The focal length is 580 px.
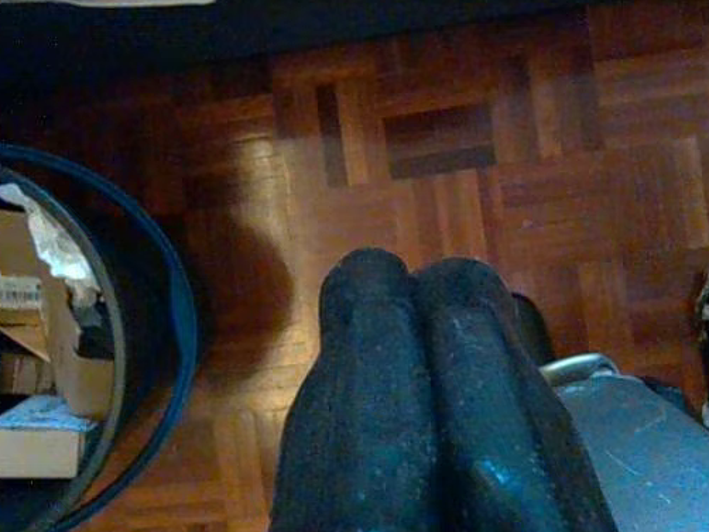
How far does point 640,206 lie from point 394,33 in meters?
0.341

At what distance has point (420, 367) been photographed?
0.212 ft

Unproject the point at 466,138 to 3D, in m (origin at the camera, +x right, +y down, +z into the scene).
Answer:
(0.129, -0.147, 0.653)

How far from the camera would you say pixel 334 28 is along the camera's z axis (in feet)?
1.954

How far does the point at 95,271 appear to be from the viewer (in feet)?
1.325

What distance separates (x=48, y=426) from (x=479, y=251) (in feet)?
1.522

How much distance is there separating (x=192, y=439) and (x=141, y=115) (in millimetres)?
398

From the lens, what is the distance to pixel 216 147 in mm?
681

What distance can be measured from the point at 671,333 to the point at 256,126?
535mm

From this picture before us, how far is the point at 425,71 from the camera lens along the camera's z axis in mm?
653

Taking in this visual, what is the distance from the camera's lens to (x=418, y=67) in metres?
0.653

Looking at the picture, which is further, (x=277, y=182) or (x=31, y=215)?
(x=277, y=182)

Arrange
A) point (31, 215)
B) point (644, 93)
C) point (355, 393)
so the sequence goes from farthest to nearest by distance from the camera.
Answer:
point (644, 93) > point (31, 215) > point (355, 393)

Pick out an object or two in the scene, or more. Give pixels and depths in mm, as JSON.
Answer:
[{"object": "white label", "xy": [3, 291], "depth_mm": 543}, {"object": "bin", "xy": [151, 336], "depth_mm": 469}]

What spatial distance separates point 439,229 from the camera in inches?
25.98

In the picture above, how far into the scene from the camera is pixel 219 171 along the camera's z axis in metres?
0.682

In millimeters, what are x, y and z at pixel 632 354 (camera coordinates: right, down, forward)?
(314, 101, 640)
